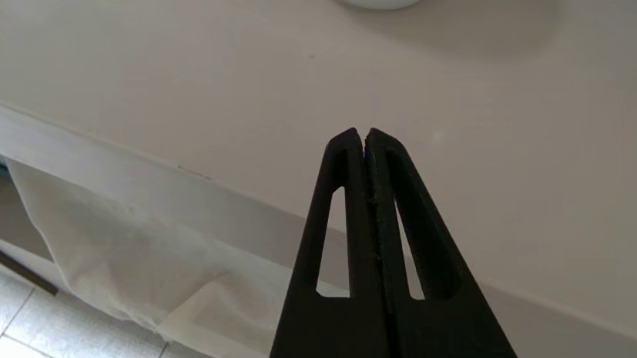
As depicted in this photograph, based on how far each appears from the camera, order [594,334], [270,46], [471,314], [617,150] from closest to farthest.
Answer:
[471,314], [594,334], [617,150], [270,46]

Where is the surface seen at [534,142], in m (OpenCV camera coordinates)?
(0.086, -0.015, 0.200)

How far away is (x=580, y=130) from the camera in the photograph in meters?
0.202

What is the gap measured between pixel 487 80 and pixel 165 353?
0.972 meters

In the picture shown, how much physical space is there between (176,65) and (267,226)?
0.085m

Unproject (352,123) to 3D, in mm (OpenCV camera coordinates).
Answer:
(14, -23, 206)

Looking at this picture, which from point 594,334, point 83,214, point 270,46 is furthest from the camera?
point 83,214

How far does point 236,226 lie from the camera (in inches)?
8.32

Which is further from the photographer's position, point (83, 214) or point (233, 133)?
point (83, 214)

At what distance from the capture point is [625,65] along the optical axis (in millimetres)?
219

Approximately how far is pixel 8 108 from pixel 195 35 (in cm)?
8.6

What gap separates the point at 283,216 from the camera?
0.192 metres

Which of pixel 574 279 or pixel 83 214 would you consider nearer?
pixel 574 279

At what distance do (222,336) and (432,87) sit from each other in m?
0.511

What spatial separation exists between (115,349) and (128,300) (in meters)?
0.433

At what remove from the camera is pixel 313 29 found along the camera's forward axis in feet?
0.768

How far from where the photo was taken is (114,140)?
0.204 meters

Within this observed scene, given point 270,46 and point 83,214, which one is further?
point 83,214

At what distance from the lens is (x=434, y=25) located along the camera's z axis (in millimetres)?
234

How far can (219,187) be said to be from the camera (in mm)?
194

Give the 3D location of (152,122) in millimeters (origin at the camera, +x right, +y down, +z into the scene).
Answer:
(-69, -24, 209)

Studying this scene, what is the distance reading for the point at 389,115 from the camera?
0.683 ft
